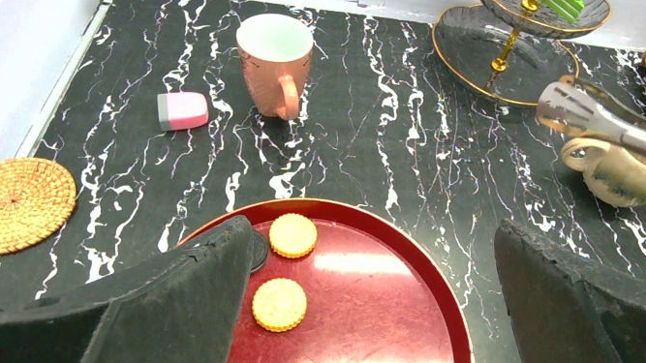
Input: In the wrist camera image, does the round red tray located at 431,270 need to be moved right or left to be at the pink pastry?
Output: Left
Input: Will the fingertips stop short of the pink pastry if the gripper is pushed forward 20 centimeters? Reply YES or NO.
Output: YES
Input: Does the round red tray located at 431,270 appear to the left or to the right of the pink-sided mug located at 273,61 in the frame?
Output: Right
